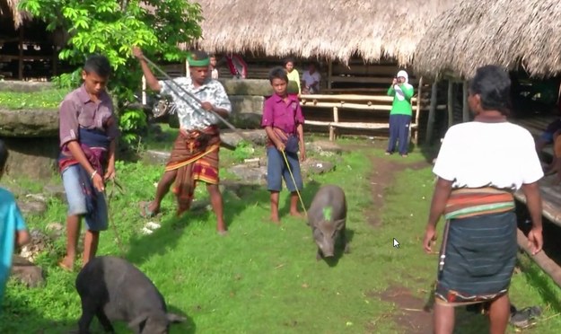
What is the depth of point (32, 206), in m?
7.896
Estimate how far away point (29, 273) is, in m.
5.883
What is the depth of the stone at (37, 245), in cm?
670.3
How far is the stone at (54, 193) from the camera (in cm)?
850.8
